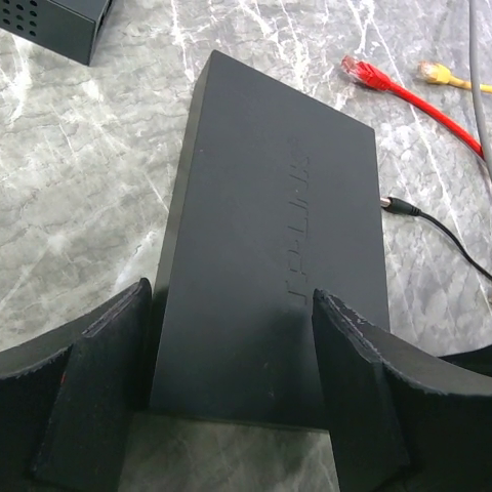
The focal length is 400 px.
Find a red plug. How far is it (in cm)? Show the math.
Position in the image: (364, 72)
Edge pixels: (342, 62), (392, 87)
Span in pixels = √((392 - 342)² + (87 - 62)²) = 56 px
Physical span ≈ 4.1 cm
Distance from the camera = focal length · physical span / span in pixels = 400 · 4.1 / 56 = 29.3 cm
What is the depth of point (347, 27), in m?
0.304
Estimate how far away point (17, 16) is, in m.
0.162
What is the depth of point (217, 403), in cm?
12.6
